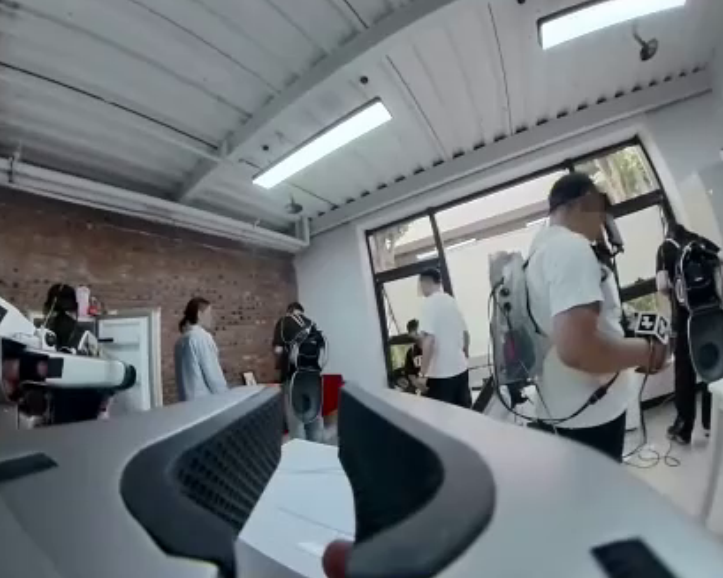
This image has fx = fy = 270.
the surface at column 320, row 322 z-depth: 378.8 centimetres
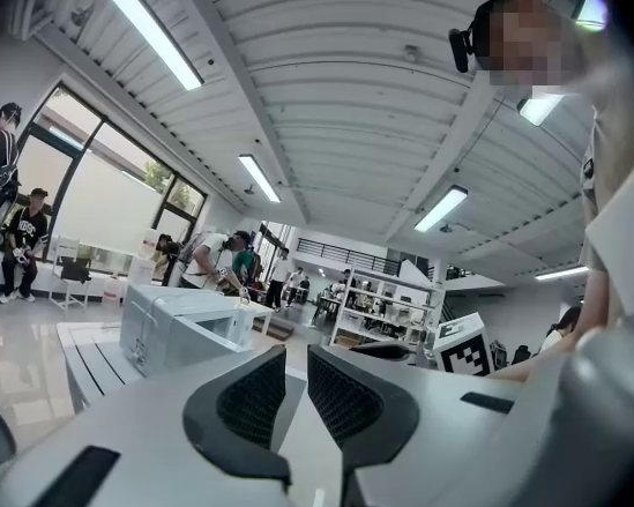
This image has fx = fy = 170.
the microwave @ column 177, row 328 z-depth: 34.8 centimetres
